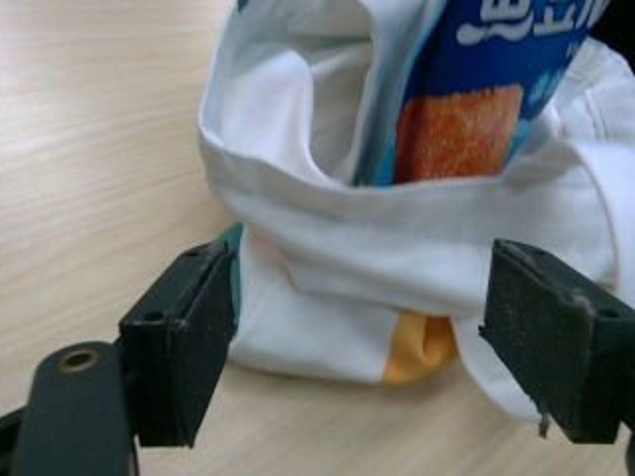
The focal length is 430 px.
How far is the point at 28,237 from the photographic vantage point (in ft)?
0.71

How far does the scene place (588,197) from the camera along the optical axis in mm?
159

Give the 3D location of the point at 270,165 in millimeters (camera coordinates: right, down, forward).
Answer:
(-16, -25, 152)

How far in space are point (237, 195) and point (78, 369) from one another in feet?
0.35

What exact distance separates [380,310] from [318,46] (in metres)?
0.14

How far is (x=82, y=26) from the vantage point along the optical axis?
370 mm

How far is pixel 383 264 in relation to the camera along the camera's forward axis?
16.1 centimetres

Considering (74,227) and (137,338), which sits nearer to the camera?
(137,338)

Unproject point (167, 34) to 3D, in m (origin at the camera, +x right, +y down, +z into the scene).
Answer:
(-0.135, -0.184, 0.391)

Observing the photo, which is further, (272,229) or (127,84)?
(127,84)

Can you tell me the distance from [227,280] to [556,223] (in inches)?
5.05

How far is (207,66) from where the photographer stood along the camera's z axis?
367mm

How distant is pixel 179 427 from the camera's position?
0.07 metres

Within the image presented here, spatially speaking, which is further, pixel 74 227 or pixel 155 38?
pixel 155 38

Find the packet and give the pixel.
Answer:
[491,60]

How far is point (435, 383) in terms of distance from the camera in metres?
0.21

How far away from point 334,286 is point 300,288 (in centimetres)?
1.6

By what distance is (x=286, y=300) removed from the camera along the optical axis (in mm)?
183
